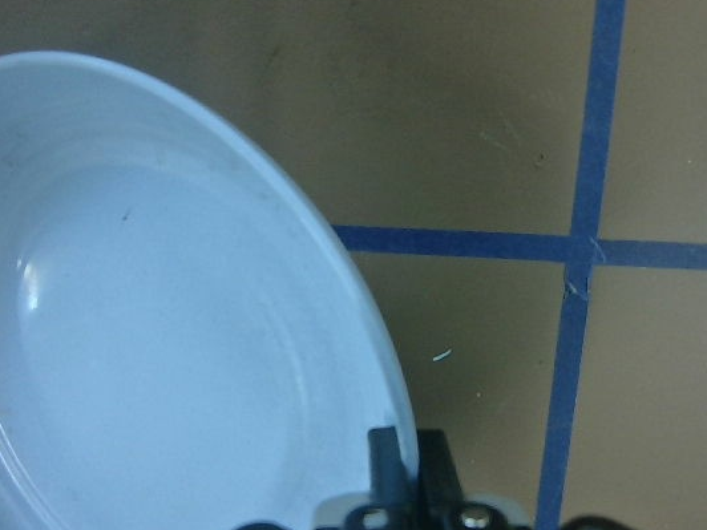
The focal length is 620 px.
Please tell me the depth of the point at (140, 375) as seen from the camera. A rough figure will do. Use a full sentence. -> Along the camera's viewing axis, the point at (140, 375) is 21 centimetres out.
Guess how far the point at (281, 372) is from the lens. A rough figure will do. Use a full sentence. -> The distance from the camera to the point at (281, 372) comes out to 19 centimetres.
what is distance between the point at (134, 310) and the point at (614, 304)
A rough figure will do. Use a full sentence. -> The point at (614, 304) lies at a distance from the point at (134, 310) of about 17 centimetres.
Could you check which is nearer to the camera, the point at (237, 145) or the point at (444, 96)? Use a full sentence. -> Checking the point at (237, 145) against the point at (444, 96), the one with less depth is the point at (237, 145).
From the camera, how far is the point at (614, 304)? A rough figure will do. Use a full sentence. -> From the look of it, the point at (614, 304) is 23 centimetres from the camera.
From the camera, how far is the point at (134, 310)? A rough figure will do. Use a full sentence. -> The range from the camera to the point at (134, 310) is 20 centimetres.
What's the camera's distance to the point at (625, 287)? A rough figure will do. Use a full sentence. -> From the lens, the point at (625, 287) is about 23 centimetres away.
